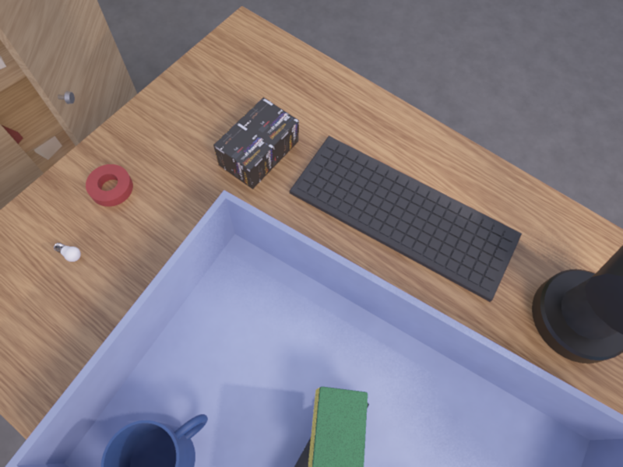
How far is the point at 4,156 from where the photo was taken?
126.2 cm

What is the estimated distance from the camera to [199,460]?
0.62 meters

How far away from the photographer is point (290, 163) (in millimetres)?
820

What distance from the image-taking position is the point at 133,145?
824 millimetres

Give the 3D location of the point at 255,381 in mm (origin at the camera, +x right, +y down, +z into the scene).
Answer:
(-77, 206, 665)

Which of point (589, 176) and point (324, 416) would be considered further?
point (589, 176)

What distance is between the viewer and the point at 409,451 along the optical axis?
0.64m

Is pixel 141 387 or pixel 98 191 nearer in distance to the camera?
pixel 141 387

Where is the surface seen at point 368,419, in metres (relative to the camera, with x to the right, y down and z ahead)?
(0.078, 0.253, 0.650)

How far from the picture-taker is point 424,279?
741mm

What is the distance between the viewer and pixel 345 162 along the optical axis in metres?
0.81

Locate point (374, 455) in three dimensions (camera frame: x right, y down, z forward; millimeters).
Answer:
(83, 293, 632)

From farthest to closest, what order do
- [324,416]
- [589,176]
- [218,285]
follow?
[589,176], [218,285], [324,416]

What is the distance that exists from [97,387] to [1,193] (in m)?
1.00

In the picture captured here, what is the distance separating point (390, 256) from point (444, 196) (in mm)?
139

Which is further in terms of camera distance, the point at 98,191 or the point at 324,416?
the point at 98,191

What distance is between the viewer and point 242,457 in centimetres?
62.5

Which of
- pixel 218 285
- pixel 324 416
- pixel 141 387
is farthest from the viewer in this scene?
pixel 218 285

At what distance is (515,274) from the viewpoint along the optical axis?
0.75 m

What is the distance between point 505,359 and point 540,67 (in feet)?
5.26

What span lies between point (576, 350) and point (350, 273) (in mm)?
340

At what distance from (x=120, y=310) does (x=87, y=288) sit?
2.51 inches

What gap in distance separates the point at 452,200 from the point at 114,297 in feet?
1.81
